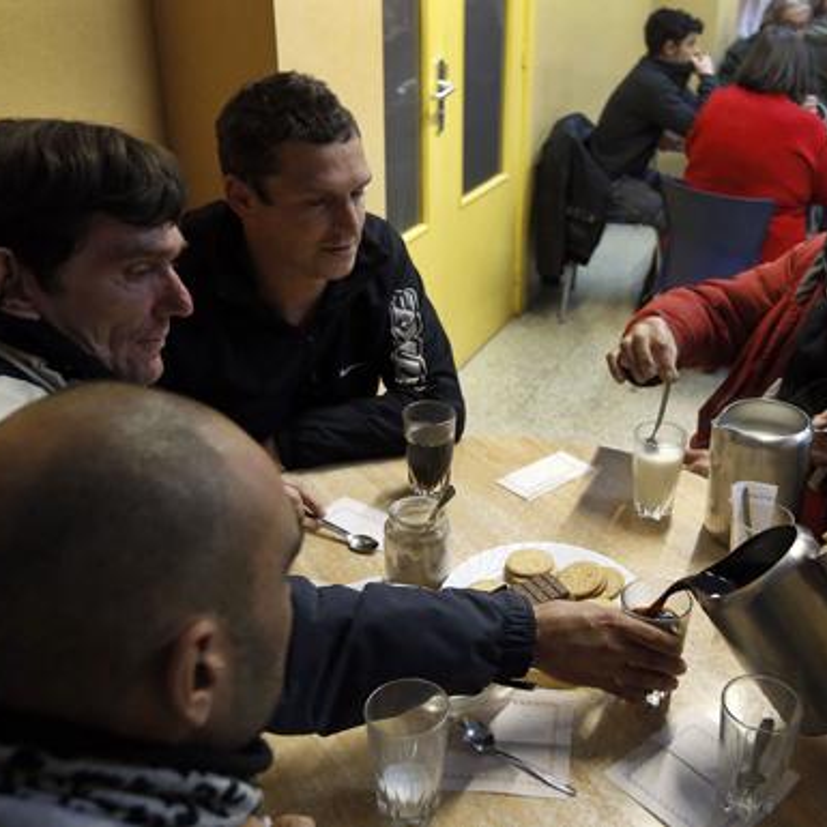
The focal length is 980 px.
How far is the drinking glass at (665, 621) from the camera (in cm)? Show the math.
Edge pixels: (633, 580), (666, 708)
Actual span across the view ≈ 16.1 cm
Apparent span = √((666 − 633)² + (708 − 580)²) = 132 px
Distance from the camera = focal length × actual span ÷ apparent span = 980 × 16.1 ÷ 132 = 119.5 cm
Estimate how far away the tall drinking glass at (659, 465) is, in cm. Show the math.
Edge pixels: (664, 422), (653, 521)
Actual span across the view ≈ 15.9 cm
Apparent span = √((664 − 653)² + (521 − 422)²) = 100 px
Distance from the camera = focal length × actual span ÷ apparent span = 980 × 15.9 ÷ 100 = 155.8 cm
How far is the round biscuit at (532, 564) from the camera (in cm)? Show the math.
Edge pixels: (504, 564), (555, 563)
Actual span across the view ≈ 7.3 cm
Apparent span = √((555 − 504)² + (564 − 563)²) = 51 px
Distance from the camera = focal length × actual span ÷ apparent span = 980 × 7.3 ÷ 51 = 140.3 cm
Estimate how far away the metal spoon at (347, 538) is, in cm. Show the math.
Edge pixels: (315, 523), (378, 549)
Actual span across the view ≈ 10.5 cm
Apparent span = √((378 − 315)² + (549 − 523)²) = 68 px
Distance from the camera = focal length × actual span ÷ apparent span = 980 × 10.5 ÷ 68 = 151.3 cm
